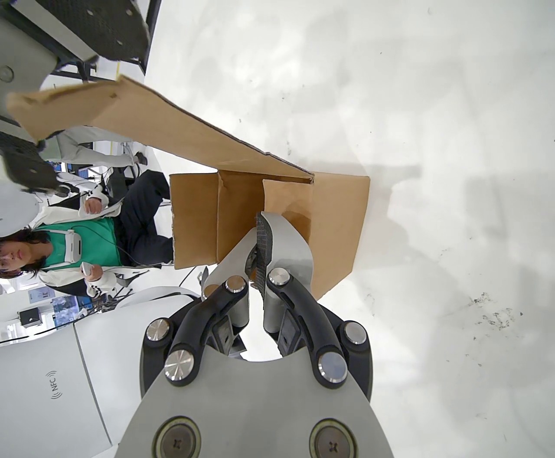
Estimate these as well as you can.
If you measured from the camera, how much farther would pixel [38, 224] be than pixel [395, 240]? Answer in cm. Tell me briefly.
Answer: Close to 79.3 cm.
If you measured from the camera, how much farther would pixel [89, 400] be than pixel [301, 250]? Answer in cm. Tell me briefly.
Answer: Close to 19.1 cm.
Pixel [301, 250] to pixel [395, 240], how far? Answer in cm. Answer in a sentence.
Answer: They're about 10.2 cm apart.
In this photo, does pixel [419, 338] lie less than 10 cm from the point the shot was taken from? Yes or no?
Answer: No
